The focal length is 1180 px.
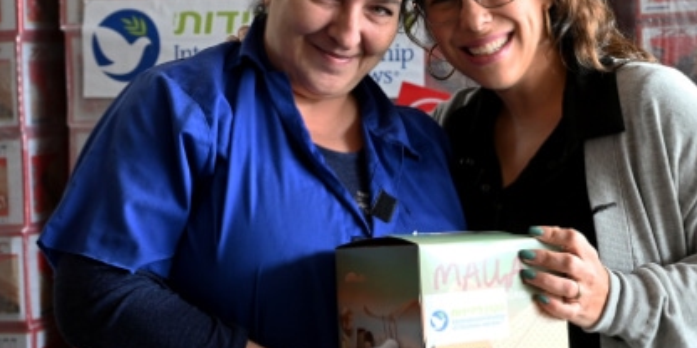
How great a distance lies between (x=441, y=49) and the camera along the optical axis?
2.08 metres

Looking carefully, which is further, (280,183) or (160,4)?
(160,4)

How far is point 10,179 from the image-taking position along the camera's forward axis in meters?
3.19

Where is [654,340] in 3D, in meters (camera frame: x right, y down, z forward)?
(0.49, 0.27, 1.86)

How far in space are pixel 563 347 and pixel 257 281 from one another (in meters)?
0.46

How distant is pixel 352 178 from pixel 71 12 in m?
1.55

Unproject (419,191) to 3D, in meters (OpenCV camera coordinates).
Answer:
(0.12, 0.03, 1.97)

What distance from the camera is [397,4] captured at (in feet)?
6.06

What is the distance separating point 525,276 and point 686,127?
45 cm

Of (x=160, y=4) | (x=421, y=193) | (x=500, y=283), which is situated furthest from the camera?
(x=160, y=4)

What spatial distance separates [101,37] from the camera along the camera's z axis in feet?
10.3

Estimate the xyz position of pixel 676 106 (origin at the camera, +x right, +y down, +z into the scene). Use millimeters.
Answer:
(549, -114, 1948)

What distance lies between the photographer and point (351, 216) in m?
1.81

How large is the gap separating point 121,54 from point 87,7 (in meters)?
0.15

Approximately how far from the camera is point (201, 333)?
1666mm

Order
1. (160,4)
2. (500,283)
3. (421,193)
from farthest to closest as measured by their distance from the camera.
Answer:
(160,4) → (421,193) → (500,283)

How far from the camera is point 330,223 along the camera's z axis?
5.85 ft

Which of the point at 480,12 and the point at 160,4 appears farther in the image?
the point at 160,4

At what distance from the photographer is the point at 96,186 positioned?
1.68 m

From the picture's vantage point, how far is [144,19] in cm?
310

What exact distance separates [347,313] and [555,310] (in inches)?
12.0

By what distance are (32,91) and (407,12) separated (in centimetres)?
149

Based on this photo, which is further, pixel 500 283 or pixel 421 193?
pixel 421 193
